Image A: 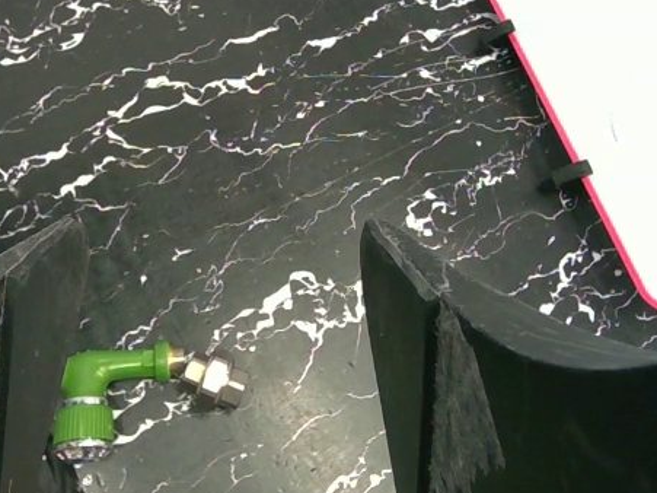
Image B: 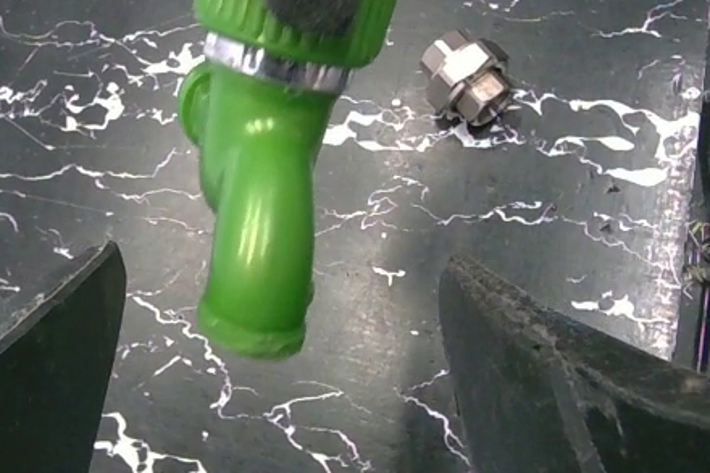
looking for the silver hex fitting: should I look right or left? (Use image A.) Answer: left
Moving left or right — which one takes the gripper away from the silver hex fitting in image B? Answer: left
